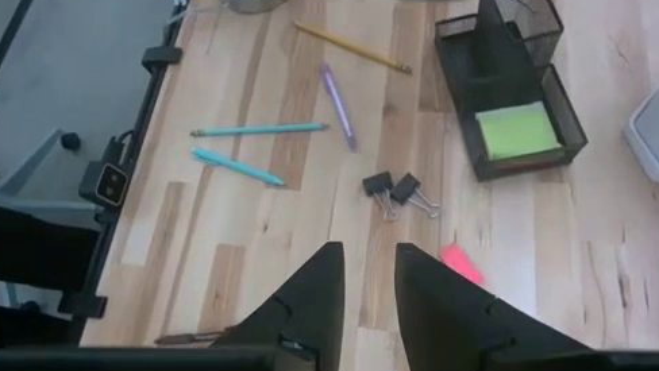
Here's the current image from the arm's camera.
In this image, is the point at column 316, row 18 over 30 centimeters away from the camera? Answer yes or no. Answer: yes
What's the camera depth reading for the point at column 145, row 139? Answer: 59.5 centimeters
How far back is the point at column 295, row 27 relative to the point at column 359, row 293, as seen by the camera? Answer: 15.2 centimeters
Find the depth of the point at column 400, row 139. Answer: 53.2 centimeters
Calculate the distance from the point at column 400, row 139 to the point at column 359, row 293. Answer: 19.0 centimeters
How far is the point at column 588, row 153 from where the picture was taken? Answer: 48.8 centimeters
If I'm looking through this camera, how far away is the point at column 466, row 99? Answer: 50.4 centimeters
